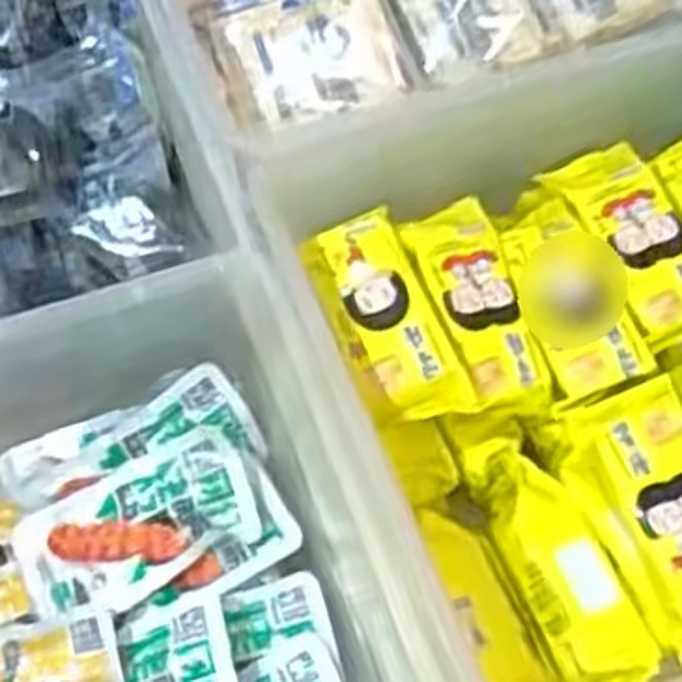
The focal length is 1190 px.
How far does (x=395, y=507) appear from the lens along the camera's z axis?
58.4 cm

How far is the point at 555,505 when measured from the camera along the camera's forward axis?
59.8 centimetres

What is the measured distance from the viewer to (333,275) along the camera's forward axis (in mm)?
576

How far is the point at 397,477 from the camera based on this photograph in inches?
22.80

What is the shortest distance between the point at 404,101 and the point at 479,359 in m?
0.133

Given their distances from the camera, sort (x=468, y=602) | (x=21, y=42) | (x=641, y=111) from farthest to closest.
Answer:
(x=21, y=42) → (x=641, y=111) → (x=468, y=602)

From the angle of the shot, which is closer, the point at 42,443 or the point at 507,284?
the point at 507,284

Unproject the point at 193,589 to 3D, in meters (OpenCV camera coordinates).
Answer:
(-0.079, 0.132, 0.640)

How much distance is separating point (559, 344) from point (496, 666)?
0.157 meters

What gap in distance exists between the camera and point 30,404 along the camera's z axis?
0.690 metres

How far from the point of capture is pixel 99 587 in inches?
25.26

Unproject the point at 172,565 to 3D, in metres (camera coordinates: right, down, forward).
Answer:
(-0.091, 0.120, 0.644)

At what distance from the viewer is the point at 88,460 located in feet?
2.190

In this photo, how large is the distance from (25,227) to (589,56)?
1.061 ft

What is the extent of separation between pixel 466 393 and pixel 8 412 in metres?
0.282

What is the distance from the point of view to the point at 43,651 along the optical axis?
63.4cm

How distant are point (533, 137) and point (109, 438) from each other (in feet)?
0.941

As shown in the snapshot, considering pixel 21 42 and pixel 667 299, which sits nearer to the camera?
pixel 667 299

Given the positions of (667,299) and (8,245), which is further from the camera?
(8,245)

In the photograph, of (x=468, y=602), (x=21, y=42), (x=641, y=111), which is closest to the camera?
(x=468, y=602)

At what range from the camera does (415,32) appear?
633 millimetres

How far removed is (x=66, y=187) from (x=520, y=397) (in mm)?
294

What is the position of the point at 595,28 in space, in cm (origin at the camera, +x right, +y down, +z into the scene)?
(13.3, -16.3, 61.5)
